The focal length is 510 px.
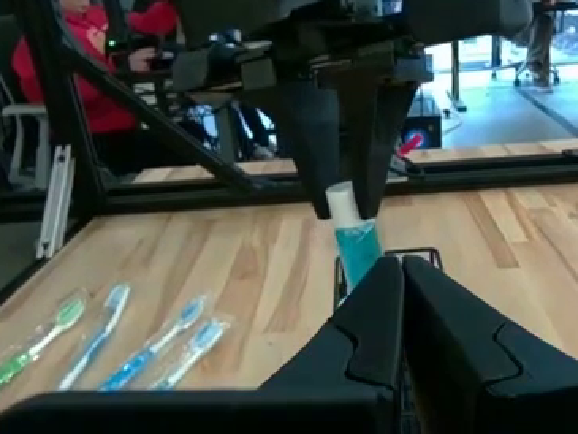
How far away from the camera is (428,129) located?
7.313 feet

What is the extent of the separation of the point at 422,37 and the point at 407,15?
0.01 m

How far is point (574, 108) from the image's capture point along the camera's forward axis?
3345mm

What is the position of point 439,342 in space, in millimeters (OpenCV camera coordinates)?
(23, 19, 76)

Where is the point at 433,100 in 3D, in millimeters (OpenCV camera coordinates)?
(707, -571, 2449)

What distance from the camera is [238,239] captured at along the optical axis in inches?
25.28

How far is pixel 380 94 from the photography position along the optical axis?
0.788ft

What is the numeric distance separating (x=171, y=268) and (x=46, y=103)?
288mm

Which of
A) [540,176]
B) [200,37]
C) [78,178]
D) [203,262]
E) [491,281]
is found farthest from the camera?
[78,178]

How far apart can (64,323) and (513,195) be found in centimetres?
53.3

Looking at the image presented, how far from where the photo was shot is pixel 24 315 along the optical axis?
553mm

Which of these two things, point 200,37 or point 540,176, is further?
point 540,176

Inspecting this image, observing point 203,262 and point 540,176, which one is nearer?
point 203,262

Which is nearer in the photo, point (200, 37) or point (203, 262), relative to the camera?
point (200, 37)

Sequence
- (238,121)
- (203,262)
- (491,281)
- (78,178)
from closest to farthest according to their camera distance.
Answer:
(491,281), (203,262), (78,178), (238,121)

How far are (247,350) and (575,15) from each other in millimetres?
4330

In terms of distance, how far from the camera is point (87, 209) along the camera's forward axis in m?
0.76

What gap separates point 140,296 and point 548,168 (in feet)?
1.78

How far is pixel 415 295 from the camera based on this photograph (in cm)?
8.8

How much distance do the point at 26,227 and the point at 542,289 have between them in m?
0.68

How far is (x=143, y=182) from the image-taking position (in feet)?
2.64

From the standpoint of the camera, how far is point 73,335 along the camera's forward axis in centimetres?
51.0

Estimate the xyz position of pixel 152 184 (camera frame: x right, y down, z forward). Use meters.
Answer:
(-0.197, -0.049, 0.795)
